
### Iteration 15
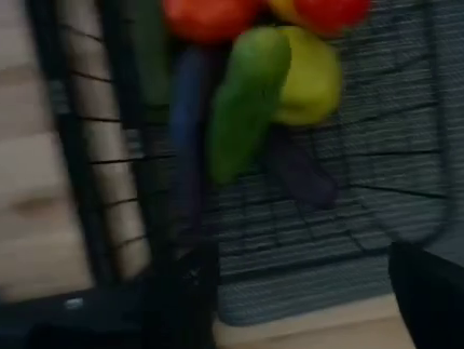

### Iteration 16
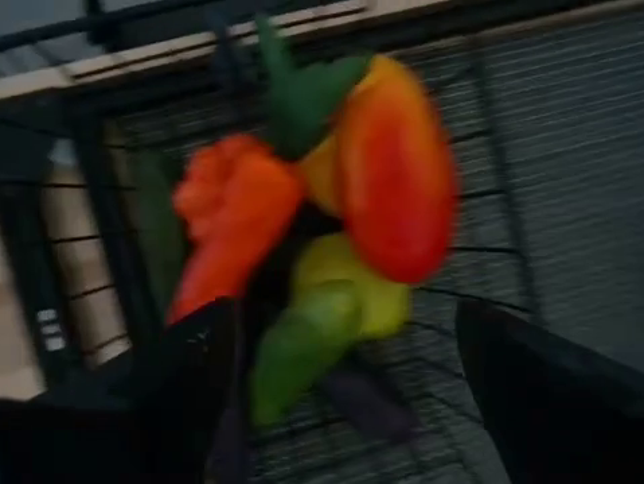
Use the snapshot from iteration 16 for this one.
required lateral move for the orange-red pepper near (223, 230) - left
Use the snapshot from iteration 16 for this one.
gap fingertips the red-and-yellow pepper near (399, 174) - 0.110 m
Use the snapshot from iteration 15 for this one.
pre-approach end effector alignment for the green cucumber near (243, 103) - 0.032 m left, 0.036 m up
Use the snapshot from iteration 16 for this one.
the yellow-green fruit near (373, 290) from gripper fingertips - 0.140 m
